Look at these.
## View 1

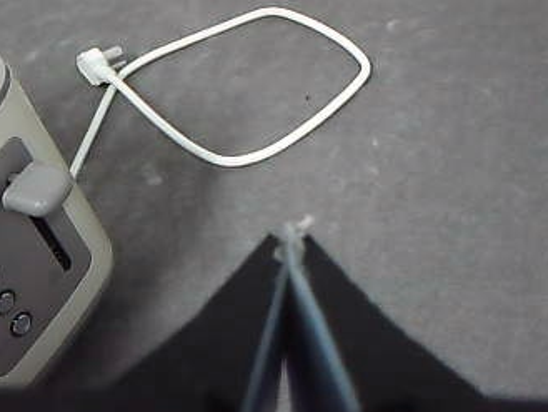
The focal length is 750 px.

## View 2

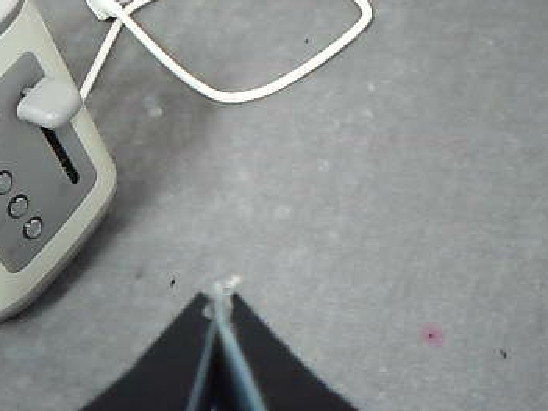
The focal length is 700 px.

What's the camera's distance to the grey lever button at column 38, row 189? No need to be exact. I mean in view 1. Approx. 382 mm
